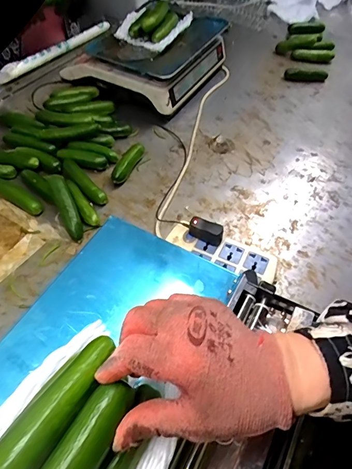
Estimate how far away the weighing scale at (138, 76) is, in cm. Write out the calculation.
Endpoints: (60, 77), (224, 45)
True size ≈ 41.6 cm
Size in the image = √((224 - 60)² + (77 - 45)²) = 167 px
Focal length ≈ 360 px
Distance = focal length × true size / size in the image = 360 × 41.6 / 167 = 89.7 cm
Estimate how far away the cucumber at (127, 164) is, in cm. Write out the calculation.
Endpoints: (141, 144), (113, 184)
True size ≈ 9.9 cm
Size in the image = √((141 - 113)² + (184 - 144)²) = 49 px
Distance = focal length × true size / size in the image = 360 × 9.9 / 49 = 72.7 cm
